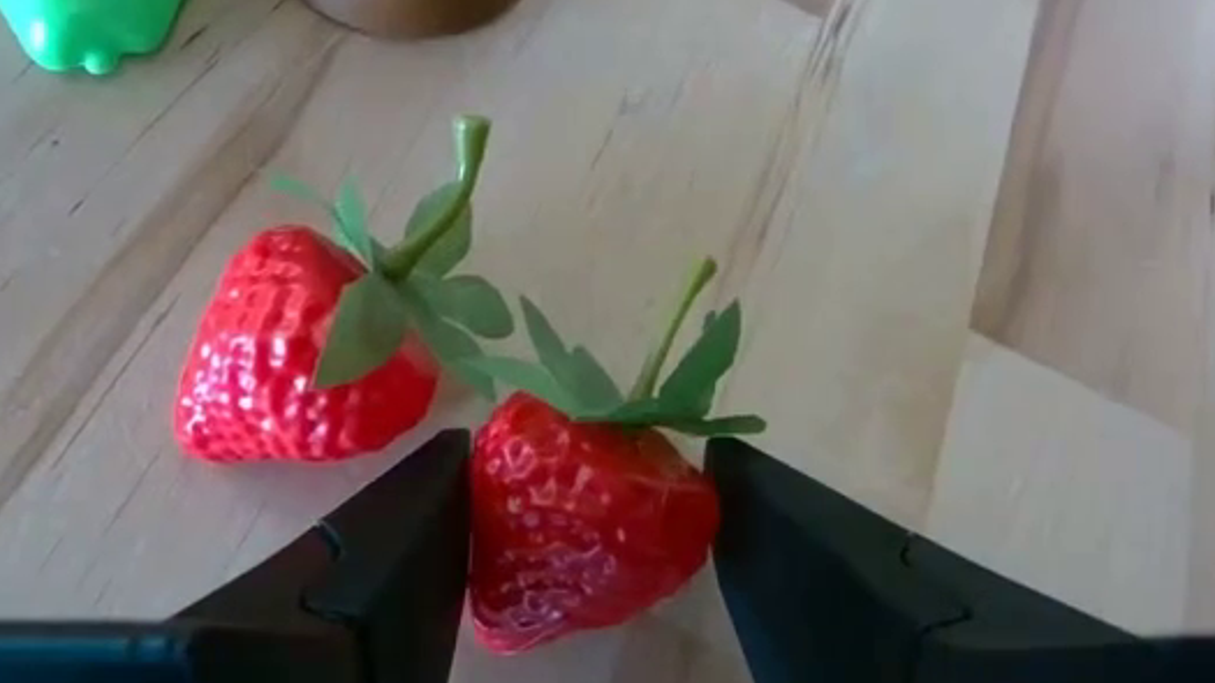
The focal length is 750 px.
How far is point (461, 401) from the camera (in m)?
0.108
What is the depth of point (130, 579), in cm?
9.6
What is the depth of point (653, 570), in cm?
8.7
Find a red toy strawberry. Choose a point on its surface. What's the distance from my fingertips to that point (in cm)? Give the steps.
Where the fingertips would meet: pixel (585, 475), depth ≈ 11.0 cm
Red toy strawberry: pixel (329, 327), depth ≈ 8.1 cm
Ahead = object depth - fingertip depth = 8.1 - 11.0 = -2.9 cm
Right of the fingertips ≈ -3.0 cm
Down from the fingertips ≈ -2.1 cm
Total distance = √(ahead² + right² + down²) = √((-2.9)² + (-3.0)² + (-2.1)²) = 4.7 cm
